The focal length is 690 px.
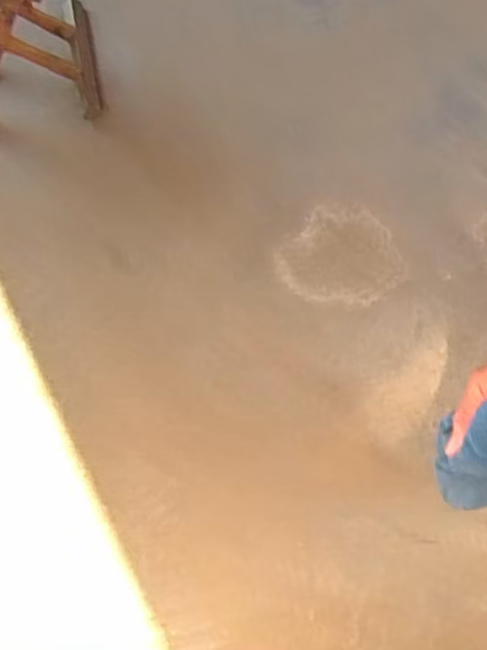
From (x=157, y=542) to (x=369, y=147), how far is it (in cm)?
66.2

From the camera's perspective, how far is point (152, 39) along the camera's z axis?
131.6 centimetres

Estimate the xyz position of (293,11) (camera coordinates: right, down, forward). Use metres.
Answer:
(0.096, -0.599, 1.305)

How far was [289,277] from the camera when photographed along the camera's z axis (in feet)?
3.336

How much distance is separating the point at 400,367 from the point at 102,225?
0.500 m

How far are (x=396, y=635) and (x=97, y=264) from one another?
0.657 m

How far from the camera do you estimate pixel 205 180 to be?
3.549 feet

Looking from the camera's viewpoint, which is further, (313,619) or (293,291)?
(293,291)

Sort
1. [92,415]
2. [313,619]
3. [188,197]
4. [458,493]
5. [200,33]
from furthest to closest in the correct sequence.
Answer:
[200,33] → [188,197] → [92,415] → [313,619] → [458,493]

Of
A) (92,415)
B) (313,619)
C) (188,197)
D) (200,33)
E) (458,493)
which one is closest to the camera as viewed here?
(458,493)

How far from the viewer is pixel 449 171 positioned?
1056mm

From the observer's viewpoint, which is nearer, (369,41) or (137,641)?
(137,641)

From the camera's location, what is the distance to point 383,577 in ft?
2.721

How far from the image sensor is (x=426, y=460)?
87.7cm

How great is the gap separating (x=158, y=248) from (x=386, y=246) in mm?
345

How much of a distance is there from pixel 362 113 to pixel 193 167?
11.39 inches

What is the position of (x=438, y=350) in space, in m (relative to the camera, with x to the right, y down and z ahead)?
(0.269, 0.035, 0.936)

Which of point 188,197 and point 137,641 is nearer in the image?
point 137,641

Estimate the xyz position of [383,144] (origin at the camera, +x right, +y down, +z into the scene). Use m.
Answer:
(0.222, -0.287, 1.079)

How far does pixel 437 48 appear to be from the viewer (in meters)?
1.281

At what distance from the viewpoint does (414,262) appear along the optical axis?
39.44 inches

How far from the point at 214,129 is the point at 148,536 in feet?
2.111

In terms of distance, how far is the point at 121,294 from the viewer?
1.044 meters
